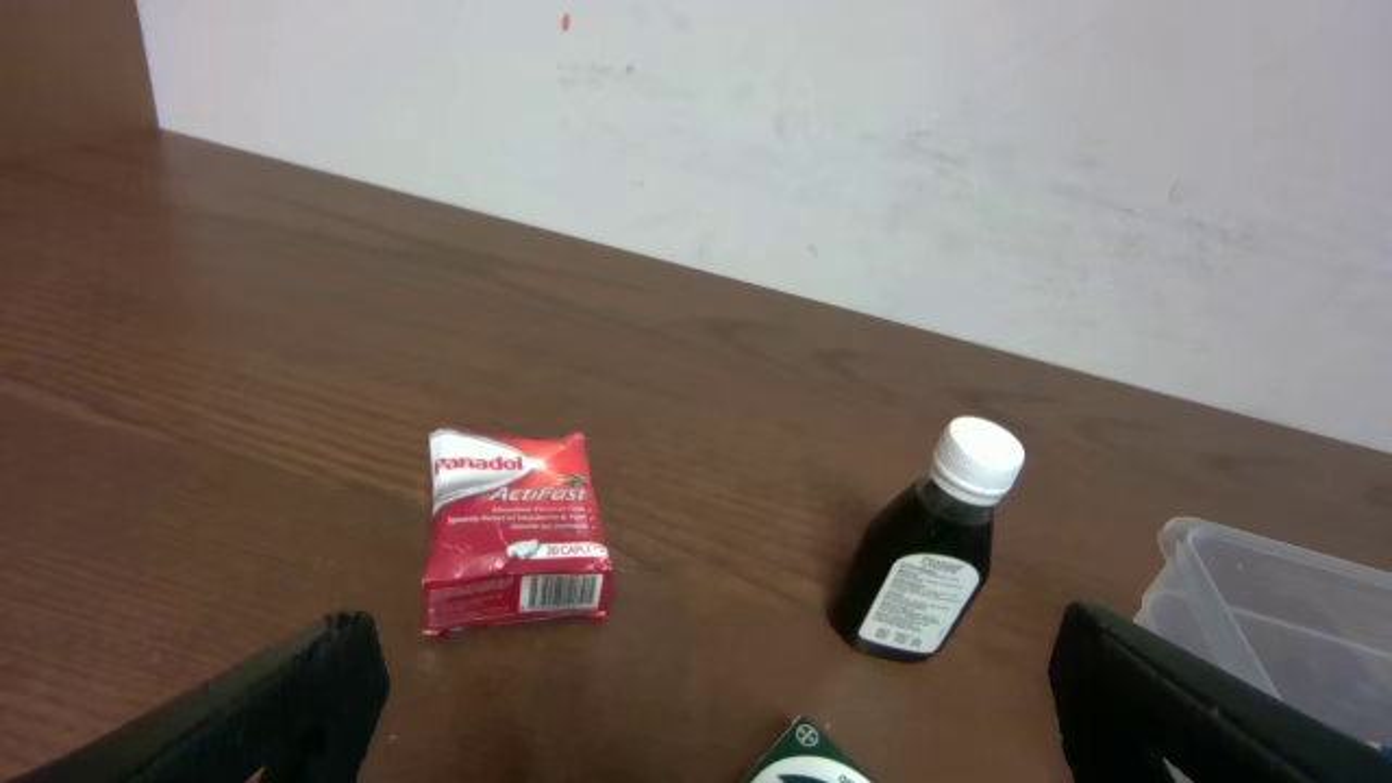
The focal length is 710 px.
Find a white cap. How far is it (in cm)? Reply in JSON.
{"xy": [979, 455], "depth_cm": 25.5}
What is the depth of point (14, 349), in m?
0.354
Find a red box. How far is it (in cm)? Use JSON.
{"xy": [518, 566], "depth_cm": 26.5}
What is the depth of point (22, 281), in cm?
40.3
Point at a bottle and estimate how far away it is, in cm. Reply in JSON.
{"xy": [921, 564], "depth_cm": 27.6}
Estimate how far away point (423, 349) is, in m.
0.431
